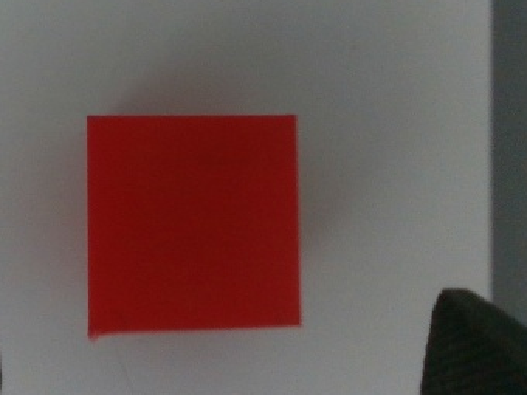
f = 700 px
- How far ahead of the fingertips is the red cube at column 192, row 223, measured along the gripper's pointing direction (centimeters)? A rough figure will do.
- 4 centimeters.
